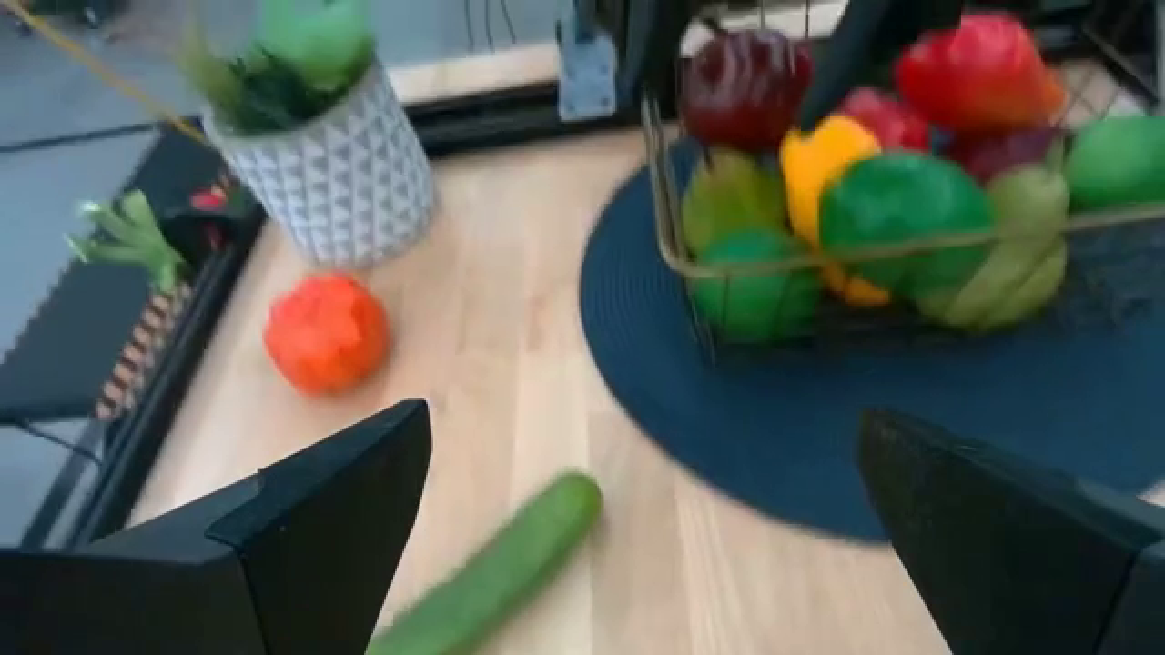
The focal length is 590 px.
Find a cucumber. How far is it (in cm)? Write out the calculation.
Position in the image: (446, 624)
Edges: (472, 558), (516, 608)
Size in the image = √((516 − 472)² + (608 − 558)²) = 67 px
Physical size ≈ 3.2 cm
Distance from the camera = focal length × physical size ÷ size in the image = 590 × 3.2 ÷ 67 = 28.2 cm
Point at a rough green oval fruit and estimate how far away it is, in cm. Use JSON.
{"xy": [758, 308], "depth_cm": 30.3}
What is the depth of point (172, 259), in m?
0.666
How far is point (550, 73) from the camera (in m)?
0.599
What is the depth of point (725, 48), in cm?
34.1
